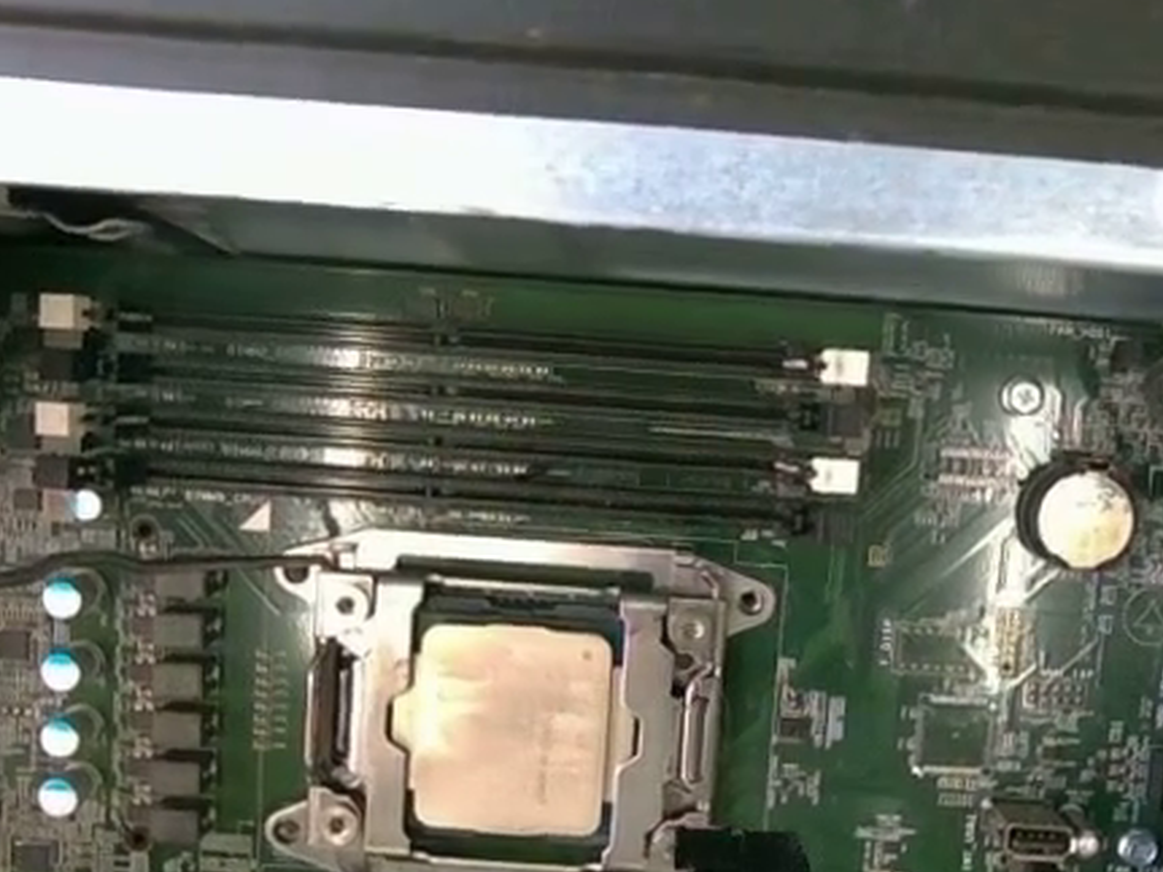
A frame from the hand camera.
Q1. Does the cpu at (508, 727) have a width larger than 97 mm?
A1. nope

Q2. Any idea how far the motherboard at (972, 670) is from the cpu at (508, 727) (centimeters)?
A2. 9.9 cm

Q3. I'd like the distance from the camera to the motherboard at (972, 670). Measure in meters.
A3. 0.228 m

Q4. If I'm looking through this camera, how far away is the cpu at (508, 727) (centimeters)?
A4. 21.8 cm

